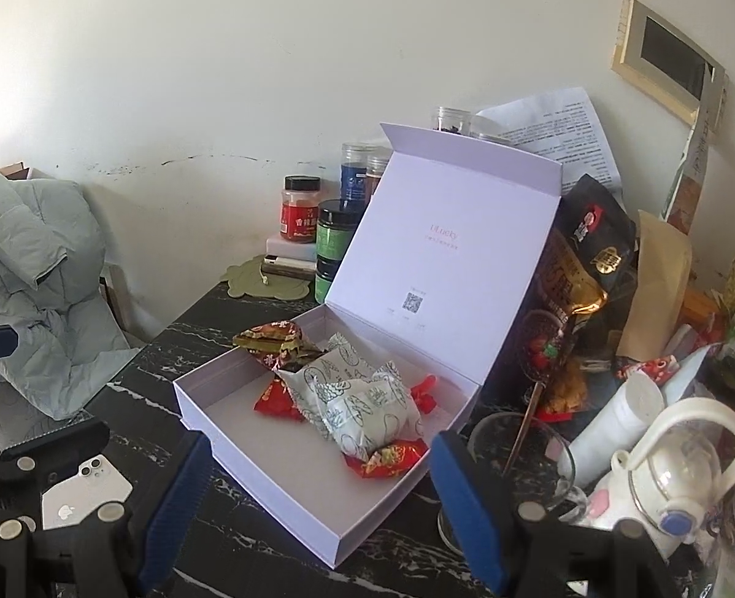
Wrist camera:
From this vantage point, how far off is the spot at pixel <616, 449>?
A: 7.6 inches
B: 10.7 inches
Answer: B
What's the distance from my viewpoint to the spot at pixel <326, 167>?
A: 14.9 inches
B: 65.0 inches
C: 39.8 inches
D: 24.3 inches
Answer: D
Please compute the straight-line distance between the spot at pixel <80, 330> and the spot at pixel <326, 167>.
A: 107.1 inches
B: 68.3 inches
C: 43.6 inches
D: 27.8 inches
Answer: D
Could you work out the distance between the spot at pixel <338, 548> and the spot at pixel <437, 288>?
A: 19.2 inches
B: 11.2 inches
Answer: B
